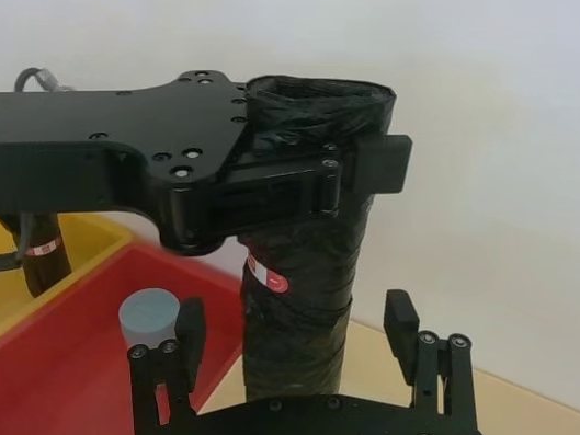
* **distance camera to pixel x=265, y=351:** 19.1 centimeters
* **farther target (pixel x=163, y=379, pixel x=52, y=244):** pixel x=52, y=244
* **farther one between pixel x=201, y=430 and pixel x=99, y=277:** pixel x=99, y=277
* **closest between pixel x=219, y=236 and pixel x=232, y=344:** pixel x=219, y=236
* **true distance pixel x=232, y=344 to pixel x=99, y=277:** 14.4 centimeters
